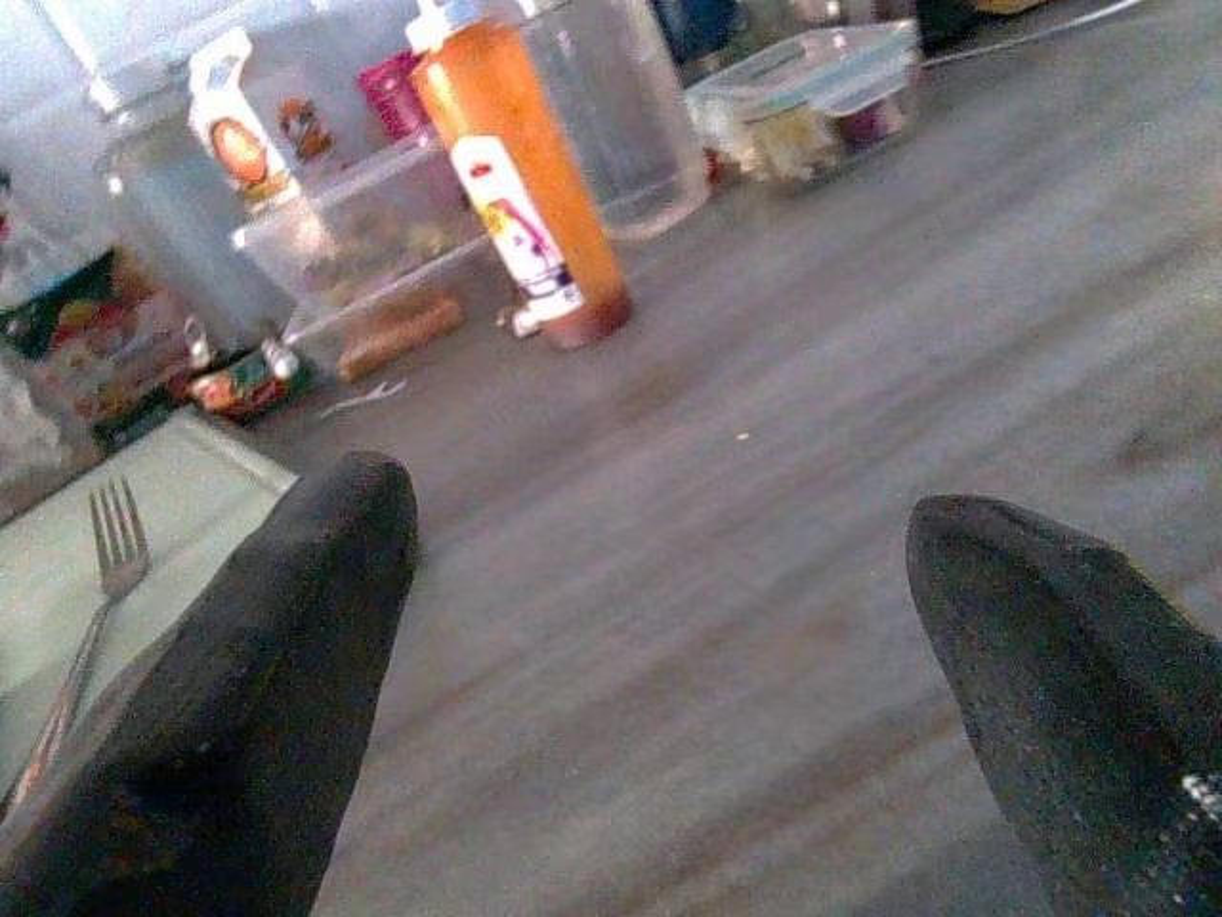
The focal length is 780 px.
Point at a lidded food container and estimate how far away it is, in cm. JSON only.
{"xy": [814, 86], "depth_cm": 43.5}
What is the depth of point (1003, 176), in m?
0.354
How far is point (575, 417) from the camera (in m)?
0.330
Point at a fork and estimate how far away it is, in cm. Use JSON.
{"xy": [123, 570], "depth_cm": 35.5}
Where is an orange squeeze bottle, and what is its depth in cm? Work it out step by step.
Location: (520, 180)
Edges: (468, 194), (573, 151)
Size in pixels = √((573 - 468)² + (194 - 151)²) = 113 px
True size ≈ 5.5 cm
Depth = focal length × true size / size in pixels = 780 × 5.5 / 113 = 38.0 cm
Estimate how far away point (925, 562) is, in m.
0.098
